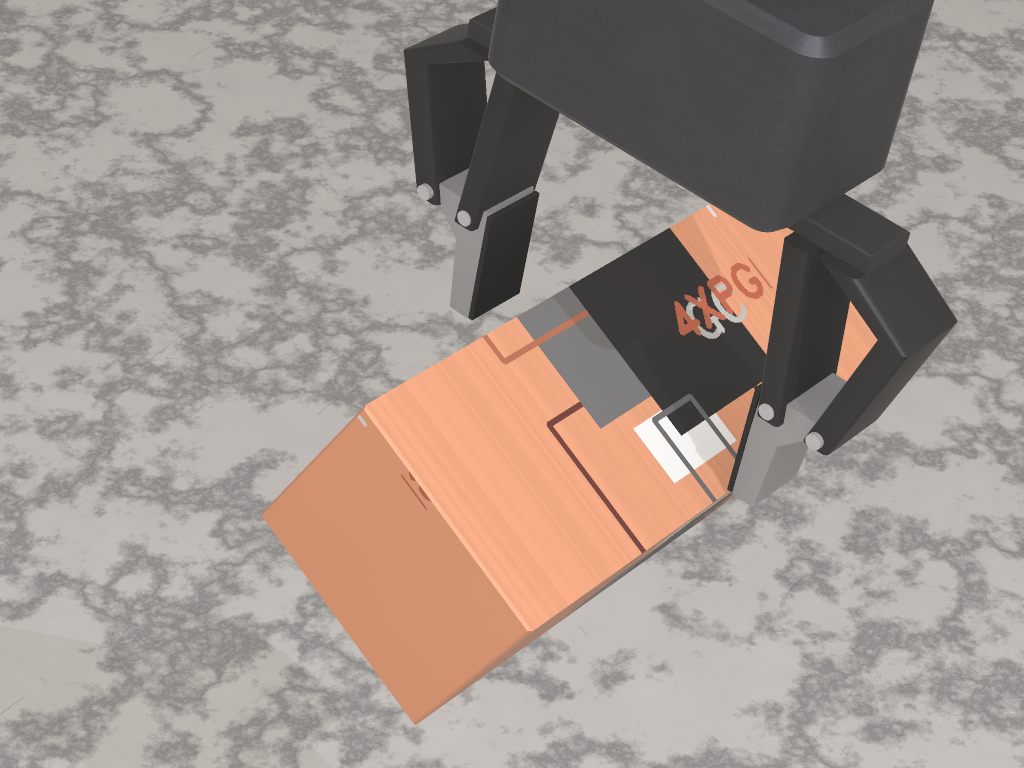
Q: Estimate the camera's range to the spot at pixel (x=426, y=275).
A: Roughly 2.14 meters.
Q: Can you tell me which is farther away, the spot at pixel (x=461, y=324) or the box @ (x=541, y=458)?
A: The spot at pixel (x=461, y=324), I'd say.
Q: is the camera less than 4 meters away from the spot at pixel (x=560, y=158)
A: Yes.
